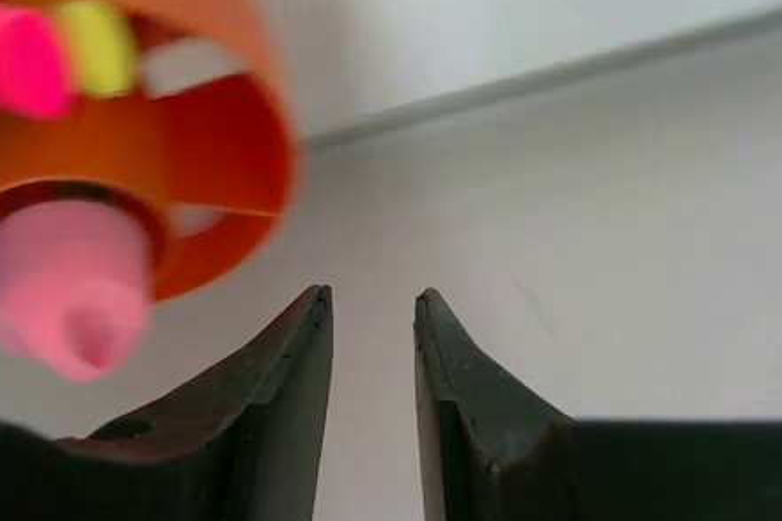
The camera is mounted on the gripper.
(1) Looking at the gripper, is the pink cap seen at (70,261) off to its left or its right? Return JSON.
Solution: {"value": "left"}
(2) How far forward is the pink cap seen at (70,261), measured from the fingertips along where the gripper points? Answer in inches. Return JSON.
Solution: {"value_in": 1.1}
